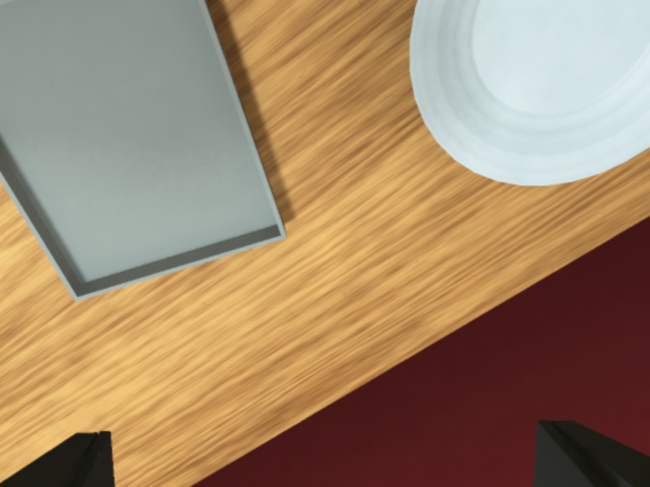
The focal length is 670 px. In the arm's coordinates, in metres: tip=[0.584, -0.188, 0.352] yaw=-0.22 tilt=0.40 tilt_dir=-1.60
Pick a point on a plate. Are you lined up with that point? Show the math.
Plate: pixel (534, 75)
Spot straight below the gripper: (239, 15)
Gap right in the image ≈ 0.191 m
Gap up in the image ≈ -0.044 m
Image right, in the arm's axes = (cos(yaw), sin(yaw)) = (cos(-0.22), sin(-0.22)) = (0.976, -0.218)
Image up, in the arm's axes = (-sin(yaw), cos(yaw)) = (0.218, 0.976)
Move = gap right × image right + gap up × image up = 0.191 × (0.976, -0.218) + (-0.044) × (0.218, 0.976) = (0.177, -0.085) m
Goal = tip + move = (0.584, -0.188) + (0.177, -0.085) = (0.761, -0.273) m
Length of the move = √(0.177² + (-0.085)²) = 0.196 m
Lined up (within 0.02 m)? 0.196 ≥ 0.02, so no
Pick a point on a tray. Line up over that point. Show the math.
Tray: pixel (108, 124)
Spot straight below the gripper: (239, 15)
Gap right in the image ≈ -0.087 m
Gap up in the image ≈ -0.065 m
Image right, in the arm's axes = (cos(yaw), sin(yaw)) = (cos(-0.22), sin(-0.22)) = (0.976, -0.218)
Image up, in the arm's axes = (-sin(yaw), cos(yaw)) = (0.218, 0.976)
Move = gap right × image right + gap up × image up = -0.087 × (0.976, -0.218) + (-0.065) × (0.218, 0.976) = (-0.099, -0.044) m
Goal = tip + move = (0.584, -0.188) + (-0.099, -0.044) = (0.485, -0.232) m
Length of the move = √((-0.099)² + (-0.044)²) = 0.108 m
Lined up already (within 0.02 m)? 0.108 ≥ 0.02, so no
